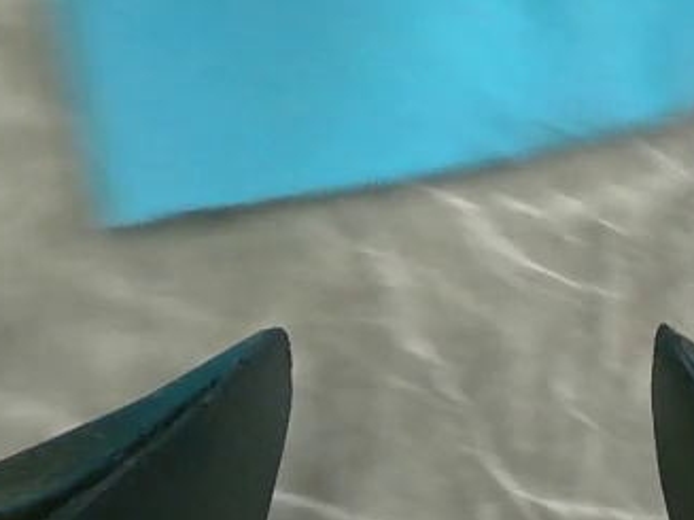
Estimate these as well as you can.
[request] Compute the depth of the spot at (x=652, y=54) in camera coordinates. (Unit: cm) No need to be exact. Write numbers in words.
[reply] Twenty-eight centimetres
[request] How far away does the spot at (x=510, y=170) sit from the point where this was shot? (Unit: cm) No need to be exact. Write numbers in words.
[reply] Twenty-seven centimetres
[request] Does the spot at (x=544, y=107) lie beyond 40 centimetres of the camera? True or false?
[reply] False
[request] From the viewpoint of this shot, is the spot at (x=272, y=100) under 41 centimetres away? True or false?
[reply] True
